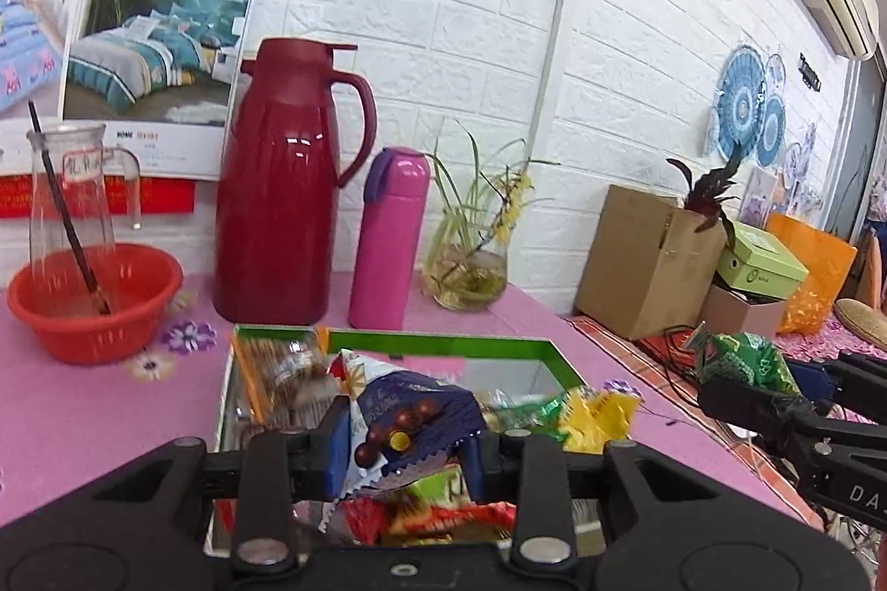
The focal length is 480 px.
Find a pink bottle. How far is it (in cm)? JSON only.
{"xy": [390, 238], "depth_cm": 47.3}
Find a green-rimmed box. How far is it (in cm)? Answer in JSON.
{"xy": [445, 341], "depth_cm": 39.8}
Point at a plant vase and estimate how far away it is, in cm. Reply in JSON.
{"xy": [467, 270], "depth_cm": 59.6}
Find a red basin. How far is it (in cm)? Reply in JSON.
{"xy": [95, 302], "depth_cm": 39.7}
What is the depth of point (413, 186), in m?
0.456
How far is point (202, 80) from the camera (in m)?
0.438
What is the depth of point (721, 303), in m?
0.828
